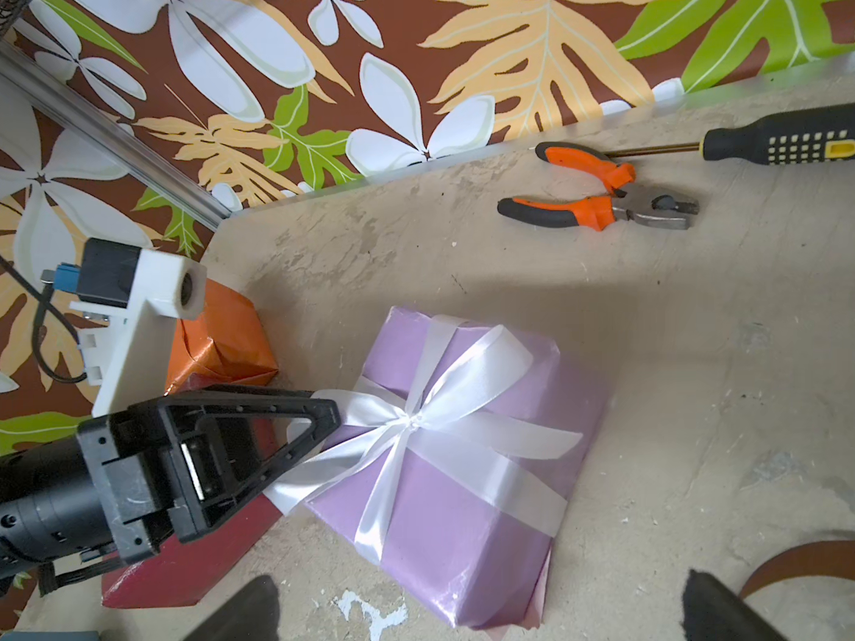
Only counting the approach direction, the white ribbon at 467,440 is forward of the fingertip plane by 10.7 cm.
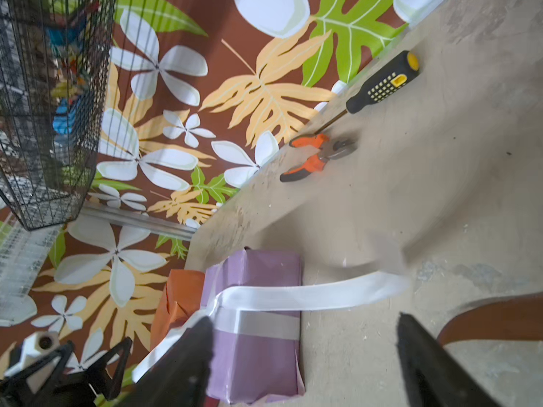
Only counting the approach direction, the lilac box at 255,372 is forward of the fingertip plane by 7.3 cm.
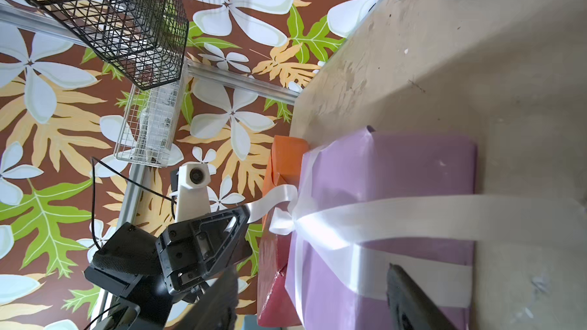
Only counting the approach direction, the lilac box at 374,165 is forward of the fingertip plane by 4.2 cm.
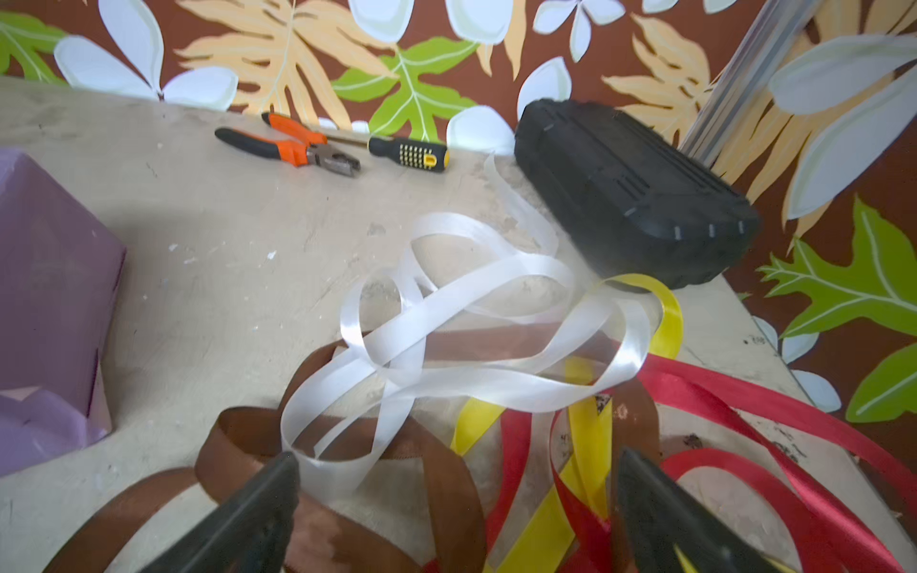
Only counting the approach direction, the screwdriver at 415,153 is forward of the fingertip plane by 31.3 cm.
